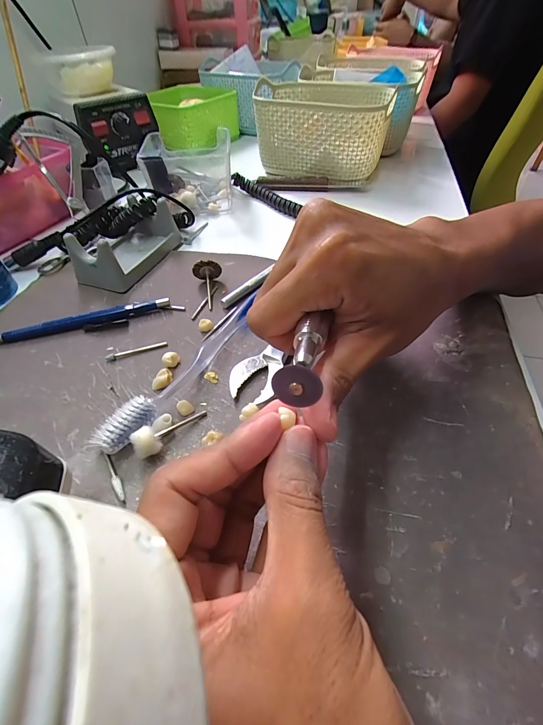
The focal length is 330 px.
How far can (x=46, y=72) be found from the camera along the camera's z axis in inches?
16.78

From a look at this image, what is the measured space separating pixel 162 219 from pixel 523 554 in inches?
14.21

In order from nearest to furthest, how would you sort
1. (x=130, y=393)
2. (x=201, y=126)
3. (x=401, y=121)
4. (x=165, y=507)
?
(x=165, y=507)
(x=130, y=393)
(x=401, y=121)
(x=201, y=126)

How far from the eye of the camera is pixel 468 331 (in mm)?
240

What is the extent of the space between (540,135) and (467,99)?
259mm

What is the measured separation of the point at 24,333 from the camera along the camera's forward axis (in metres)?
0.247

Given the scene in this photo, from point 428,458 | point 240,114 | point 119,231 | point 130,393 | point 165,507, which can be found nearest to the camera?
point 165,507

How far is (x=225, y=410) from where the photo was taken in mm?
202

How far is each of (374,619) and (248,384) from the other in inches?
5.18

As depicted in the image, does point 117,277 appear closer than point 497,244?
No

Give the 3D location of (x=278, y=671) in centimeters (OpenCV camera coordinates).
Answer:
(0.2, 7.0, 7.5)

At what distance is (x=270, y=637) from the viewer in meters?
0.081

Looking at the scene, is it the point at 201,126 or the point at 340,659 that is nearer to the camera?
the point at 340,659

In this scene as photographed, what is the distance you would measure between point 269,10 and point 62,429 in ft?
5.144

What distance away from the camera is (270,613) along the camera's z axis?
0.084m

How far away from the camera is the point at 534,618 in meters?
0.132

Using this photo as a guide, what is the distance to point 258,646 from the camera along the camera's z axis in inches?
3.16

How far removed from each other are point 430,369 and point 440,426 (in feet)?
0.143

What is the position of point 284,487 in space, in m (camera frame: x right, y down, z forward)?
(0.004, 0.041, 0.108)

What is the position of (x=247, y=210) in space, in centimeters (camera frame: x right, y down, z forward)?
(-2.8, -18.1, 39.3)

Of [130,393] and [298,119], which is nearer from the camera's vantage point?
[130,393]

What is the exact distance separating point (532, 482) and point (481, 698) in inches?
3.76

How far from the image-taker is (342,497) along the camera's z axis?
165 mm
